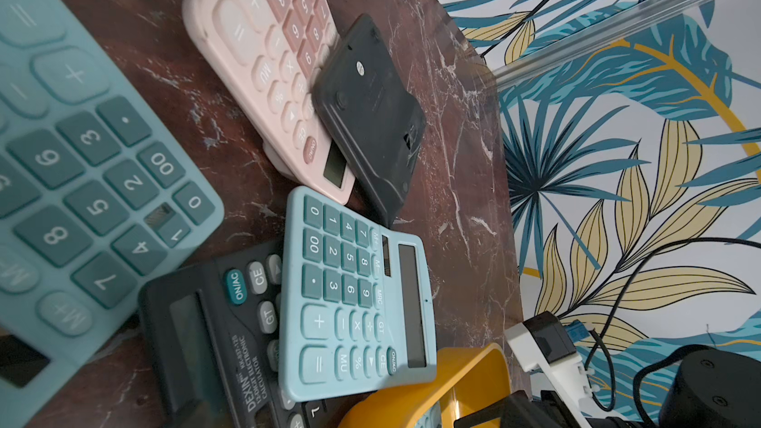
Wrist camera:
[request] If a reach ended at the outer blue calculator at <69, 203> instead of the black calculator at <208, 307>, which way must the arm go to fix it, left or right?
[reply] right
[request] A lid slides in horizontally and hides the black calculator at <208, 307> only after hiding the outer blue calculator at <69, 203>. From which side of the image does it enter: left or right?
[reply] left
[request] In image coordinates where y increases downward, which object has the bigger y value: the black calculator at <208, 307> or the outer blue calculator at <69, 203>?
[reply] the black calculator
